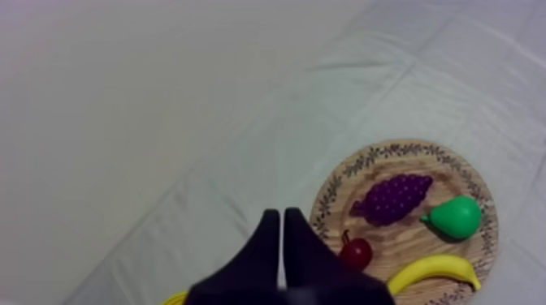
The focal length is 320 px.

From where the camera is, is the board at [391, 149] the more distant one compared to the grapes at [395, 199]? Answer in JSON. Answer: {"result": true}
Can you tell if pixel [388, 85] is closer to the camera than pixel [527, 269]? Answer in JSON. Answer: {"result": false}
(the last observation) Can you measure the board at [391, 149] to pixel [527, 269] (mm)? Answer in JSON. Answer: {"result_mm": 340}
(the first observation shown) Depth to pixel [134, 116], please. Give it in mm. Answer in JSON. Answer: {"result_mm": 519}
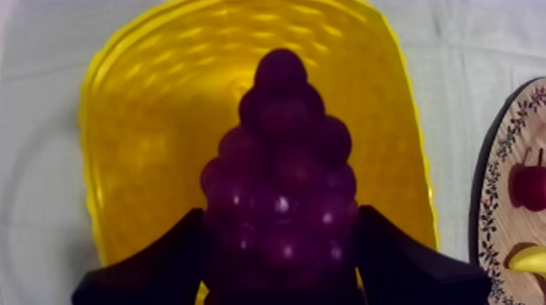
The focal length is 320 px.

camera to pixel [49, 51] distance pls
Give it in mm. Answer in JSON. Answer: {"result_mm": 281}
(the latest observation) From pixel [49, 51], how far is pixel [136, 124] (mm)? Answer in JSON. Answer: {"result_mm": 193}
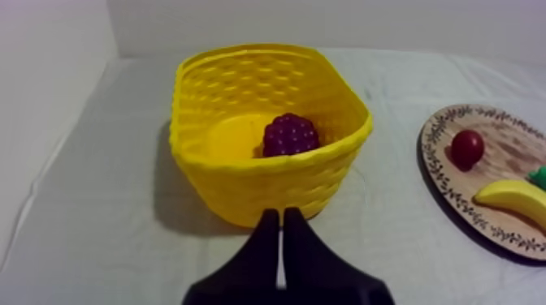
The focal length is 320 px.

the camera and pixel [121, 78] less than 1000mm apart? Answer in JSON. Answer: {"result": true}
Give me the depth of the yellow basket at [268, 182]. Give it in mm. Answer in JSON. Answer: {"result_mm": 257}
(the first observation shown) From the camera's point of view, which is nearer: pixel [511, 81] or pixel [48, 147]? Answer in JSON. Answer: {"result": "pixel [48, 147]"}
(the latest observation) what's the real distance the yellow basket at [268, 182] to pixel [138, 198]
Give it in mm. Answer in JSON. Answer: {"result_mm": 198}
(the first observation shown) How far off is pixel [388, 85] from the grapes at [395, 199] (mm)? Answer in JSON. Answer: {"result_mm": 283}
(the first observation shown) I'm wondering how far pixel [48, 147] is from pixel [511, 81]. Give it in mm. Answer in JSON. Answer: {"result_mm": 934}
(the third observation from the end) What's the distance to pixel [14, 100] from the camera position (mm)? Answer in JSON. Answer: {"result_mm": 364}
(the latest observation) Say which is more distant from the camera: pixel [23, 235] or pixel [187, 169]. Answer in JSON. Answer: {"result": "pixel [23, 235]"}
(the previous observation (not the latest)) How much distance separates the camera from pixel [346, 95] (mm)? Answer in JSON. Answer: {"result_mm": 236}
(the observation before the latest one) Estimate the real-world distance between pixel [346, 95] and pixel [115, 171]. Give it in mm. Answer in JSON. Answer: {"result_mm": 176}
